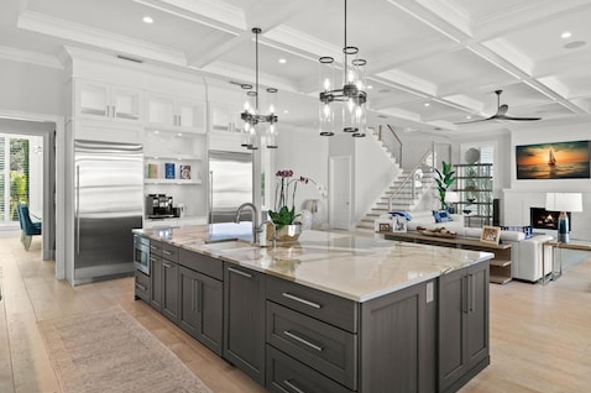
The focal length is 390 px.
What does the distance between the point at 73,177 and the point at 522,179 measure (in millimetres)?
9920

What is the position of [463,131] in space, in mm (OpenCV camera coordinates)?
(4878, -1888, 11043)

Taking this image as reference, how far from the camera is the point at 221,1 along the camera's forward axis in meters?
4.12

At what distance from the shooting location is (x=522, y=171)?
9888 mm

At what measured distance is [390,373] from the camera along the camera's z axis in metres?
1.97

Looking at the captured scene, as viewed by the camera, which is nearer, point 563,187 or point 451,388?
point 451,388

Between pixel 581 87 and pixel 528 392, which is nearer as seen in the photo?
pixel 528 392

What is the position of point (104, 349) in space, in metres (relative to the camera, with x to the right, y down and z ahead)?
(-1.52, 1.22, 3.35)

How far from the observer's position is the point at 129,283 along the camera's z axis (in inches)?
215

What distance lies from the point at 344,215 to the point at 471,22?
7.07 metres

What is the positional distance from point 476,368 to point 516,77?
4.83m

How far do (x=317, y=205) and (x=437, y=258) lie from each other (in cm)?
880

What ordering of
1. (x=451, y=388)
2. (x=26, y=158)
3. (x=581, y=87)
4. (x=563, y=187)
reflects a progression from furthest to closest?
(x=26, y=158) → (x=563, y=187) → (x=581, y=87) → (x=451, y=388)

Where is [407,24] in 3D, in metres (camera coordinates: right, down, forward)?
(1.30, -1.99, 4.42)

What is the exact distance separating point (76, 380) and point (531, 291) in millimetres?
4664

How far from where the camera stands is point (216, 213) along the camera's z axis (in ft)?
21.6

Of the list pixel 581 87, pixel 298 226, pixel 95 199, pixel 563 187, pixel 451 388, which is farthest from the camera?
pixel 563 187

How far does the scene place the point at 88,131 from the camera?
543 cm

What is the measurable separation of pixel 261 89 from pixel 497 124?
21.6ft

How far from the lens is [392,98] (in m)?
7.72

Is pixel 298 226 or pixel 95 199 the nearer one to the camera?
pixel 298 226

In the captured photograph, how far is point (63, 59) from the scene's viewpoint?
5.40m

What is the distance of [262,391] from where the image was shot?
255cm
